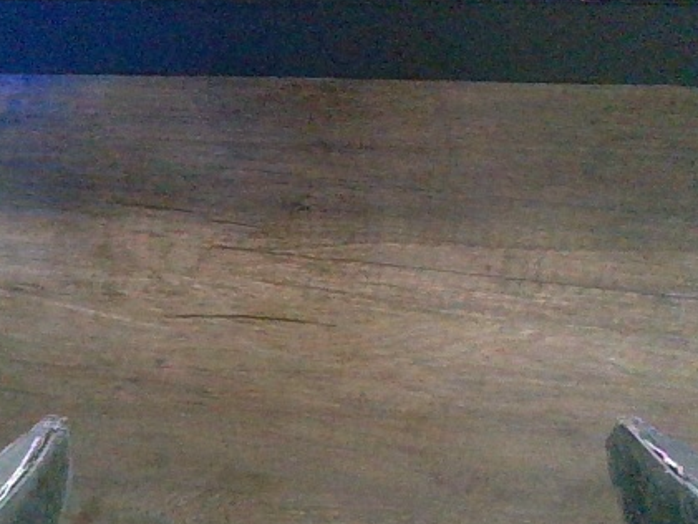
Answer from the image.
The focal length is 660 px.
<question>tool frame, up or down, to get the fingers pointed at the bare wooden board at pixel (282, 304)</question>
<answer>down</answer>
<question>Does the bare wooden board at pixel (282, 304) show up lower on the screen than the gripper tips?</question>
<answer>no</answer>
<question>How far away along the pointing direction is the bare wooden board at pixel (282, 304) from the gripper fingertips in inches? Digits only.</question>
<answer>8.2</answer>
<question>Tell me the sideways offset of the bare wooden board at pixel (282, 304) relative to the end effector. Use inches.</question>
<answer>0.3 to the left</answer>
